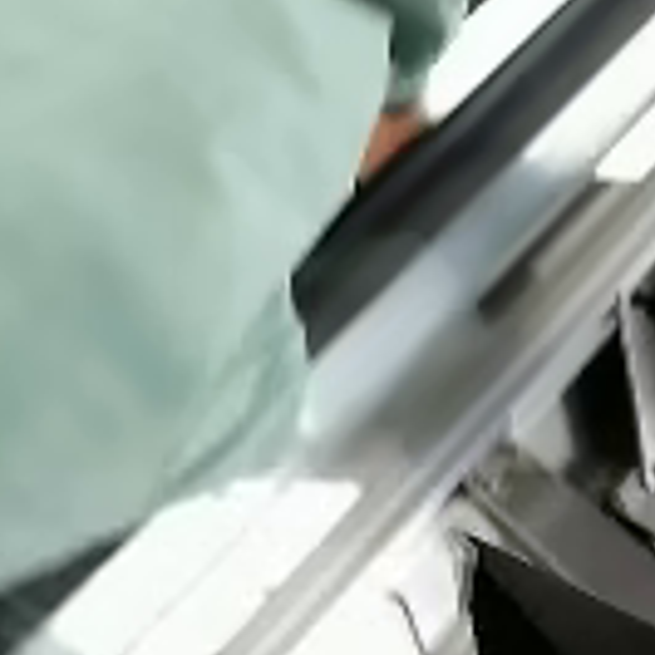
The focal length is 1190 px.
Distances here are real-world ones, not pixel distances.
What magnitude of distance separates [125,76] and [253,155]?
2.28 inches

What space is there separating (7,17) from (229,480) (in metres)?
0.18

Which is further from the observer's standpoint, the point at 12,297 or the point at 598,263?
the point at 598,263

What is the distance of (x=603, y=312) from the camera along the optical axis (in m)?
0.55

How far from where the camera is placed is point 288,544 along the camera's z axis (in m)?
0.45

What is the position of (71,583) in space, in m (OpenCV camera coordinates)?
(-0.082, 0.082, 0.369)

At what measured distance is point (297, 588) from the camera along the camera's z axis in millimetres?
465

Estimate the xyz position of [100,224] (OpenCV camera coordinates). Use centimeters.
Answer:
(-6.5, -3.0, 33.9)

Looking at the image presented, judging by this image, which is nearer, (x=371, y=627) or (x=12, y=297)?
(x=12, y=297)

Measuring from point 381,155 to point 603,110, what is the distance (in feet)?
0.42

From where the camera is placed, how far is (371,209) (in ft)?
1.54

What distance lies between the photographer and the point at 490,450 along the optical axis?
1.685ft

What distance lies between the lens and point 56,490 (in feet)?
1.15

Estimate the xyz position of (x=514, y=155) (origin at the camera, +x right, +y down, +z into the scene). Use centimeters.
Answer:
(7.7, -7.1, 50.7)

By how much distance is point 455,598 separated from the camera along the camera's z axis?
55.1 cm

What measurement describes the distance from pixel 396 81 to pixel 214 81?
109 millimetres

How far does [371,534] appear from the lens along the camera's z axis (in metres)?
0.49

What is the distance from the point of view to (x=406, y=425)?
0.49 metres

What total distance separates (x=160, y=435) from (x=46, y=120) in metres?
0.11

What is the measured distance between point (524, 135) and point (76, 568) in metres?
0.27

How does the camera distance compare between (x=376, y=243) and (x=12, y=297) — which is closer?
(x=12, y=297)
